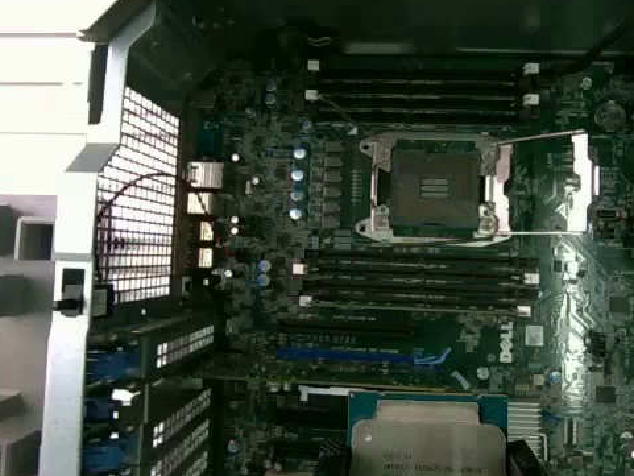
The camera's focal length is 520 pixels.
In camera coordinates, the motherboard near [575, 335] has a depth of 34 centimetres.
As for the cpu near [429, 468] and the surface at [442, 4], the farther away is the surface at [442, 4].
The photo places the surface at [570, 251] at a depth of 35 centimetres.
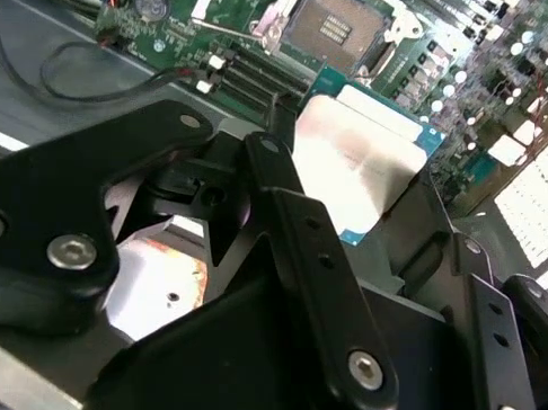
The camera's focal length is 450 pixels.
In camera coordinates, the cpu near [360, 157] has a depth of 14 centimetres.
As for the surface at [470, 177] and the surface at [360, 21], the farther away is the surface at [470, 177].
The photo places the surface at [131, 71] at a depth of 30 centimetres.
